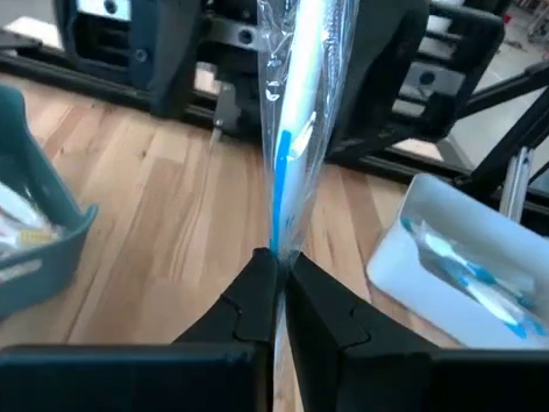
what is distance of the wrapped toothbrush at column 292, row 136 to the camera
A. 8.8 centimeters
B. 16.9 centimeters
A. 8.8 centimeters
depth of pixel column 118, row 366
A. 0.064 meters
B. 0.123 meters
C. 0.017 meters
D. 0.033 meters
D. 0.033 meters
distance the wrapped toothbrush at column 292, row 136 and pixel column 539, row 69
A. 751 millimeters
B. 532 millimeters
B. 532 millimeters
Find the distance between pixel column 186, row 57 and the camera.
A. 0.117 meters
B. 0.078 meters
A. 0.117 meters
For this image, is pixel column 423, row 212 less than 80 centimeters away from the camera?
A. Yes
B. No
A. Yes
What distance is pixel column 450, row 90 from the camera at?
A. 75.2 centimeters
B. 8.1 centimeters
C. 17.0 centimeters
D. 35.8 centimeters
C. 17.0 centimeters
